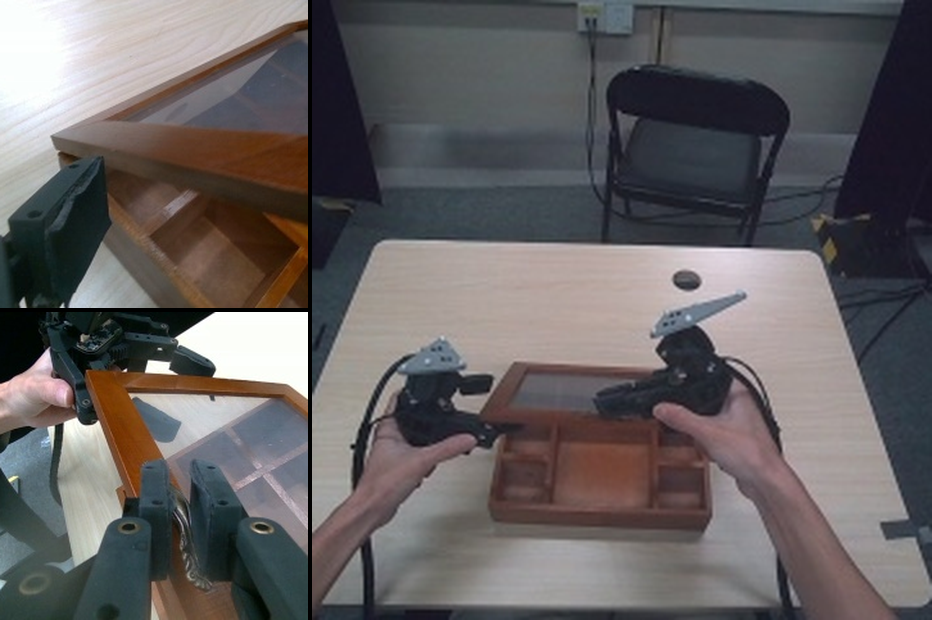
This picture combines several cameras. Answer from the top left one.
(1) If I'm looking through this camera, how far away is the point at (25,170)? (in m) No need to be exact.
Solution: 0.23
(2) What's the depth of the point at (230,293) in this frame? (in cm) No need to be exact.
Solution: 18
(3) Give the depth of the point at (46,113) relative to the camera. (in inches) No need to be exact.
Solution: 10
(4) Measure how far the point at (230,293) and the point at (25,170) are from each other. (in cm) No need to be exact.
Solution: 16
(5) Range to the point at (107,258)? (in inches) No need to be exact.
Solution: 8
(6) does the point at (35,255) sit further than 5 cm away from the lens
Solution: Yes
